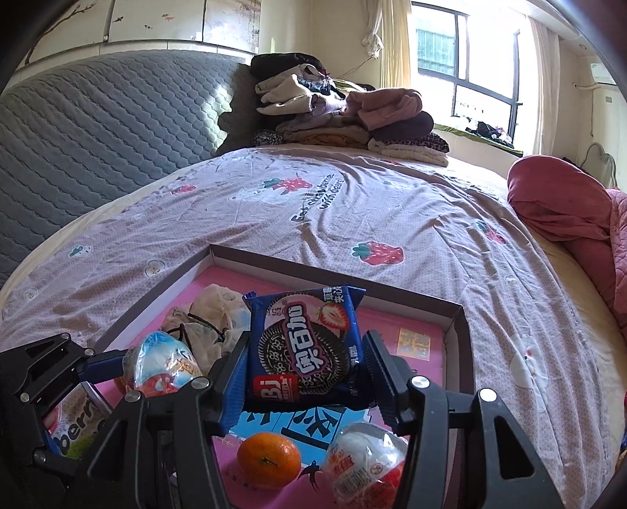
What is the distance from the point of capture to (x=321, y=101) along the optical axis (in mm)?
959

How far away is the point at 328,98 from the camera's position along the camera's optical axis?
1002 mm

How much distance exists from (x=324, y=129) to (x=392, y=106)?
1.170ft

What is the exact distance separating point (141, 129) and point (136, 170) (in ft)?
0.49

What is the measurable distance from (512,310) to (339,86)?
1.69m

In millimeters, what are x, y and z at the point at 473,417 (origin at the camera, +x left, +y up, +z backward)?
(-56, -50, -58)

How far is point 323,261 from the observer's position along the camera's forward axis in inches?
12.15

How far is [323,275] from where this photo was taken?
24.9 cm

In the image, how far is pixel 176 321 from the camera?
180 mm

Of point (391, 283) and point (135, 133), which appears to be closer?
point (391, 283)

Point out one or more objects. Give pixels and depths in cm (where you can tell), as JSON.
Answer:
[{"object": "grey headboard", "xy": [98, 129]}, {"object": "strawberry-print package", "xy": [307, 352], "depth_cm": 10.0}, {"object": "shallow tray", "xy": [457, 313], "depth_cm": 20.5}]

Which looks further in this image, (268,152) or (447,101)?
(447,101)

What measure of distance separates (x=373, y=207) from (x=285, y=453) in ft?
1.38

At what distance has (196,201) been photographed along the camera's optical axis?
457mm

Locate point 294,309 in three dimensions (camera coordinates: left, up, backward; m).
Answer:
(0.008, -0.017, -0.114)

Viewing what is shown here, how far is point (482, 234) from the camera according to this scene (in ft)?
1.19

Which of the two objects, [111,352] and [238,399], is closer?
[238,399]

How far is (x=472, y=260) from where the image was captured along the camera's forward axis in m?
0.31
